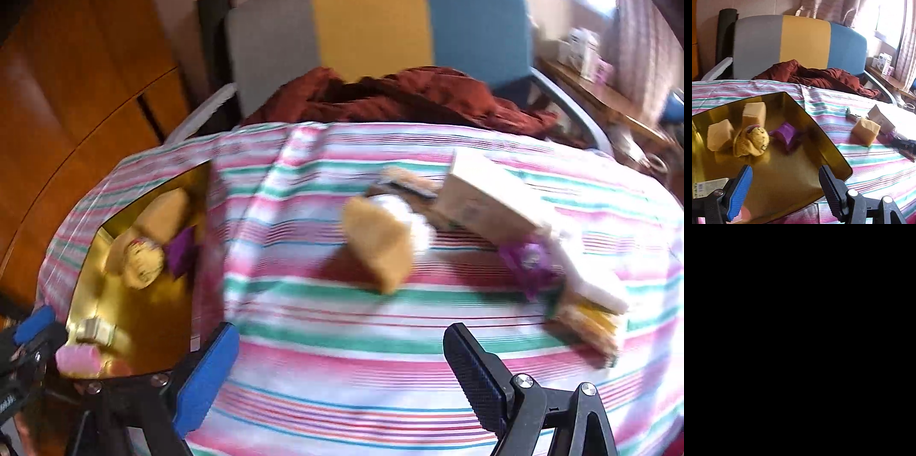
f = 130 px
**Question:** In terms of distance from the camera, by what margin does the gold tray at (830, 149) exceed the point at (780, 197)?
[1] 121mm
[2] 58mm
[3] 28mm
[4] 249mm
**Answer:** 2

**Question:** Is the point at (755, 214) more than 380mm from where the picture was taken?
[1] No
[2] Yes
**Answer:** 1

**Question:** From where the camera sits, does the point at (813, 128) lie nearer than the point at (815, 207)?
[1] Yes
[2] No
**Answer:** 2

**Question:** Estimate the camera's range to the point at (764, 115).
[1] 130mm
[2] 200mm
[3] 474mm
[4] 308mm
**Answer:** 4

**Question:** So how far away from us is the point at (837, 192) in this picture?
[1] 159mm
[2] 48mm
[3] 71mm
[4] 107mm
**Answer:** 3

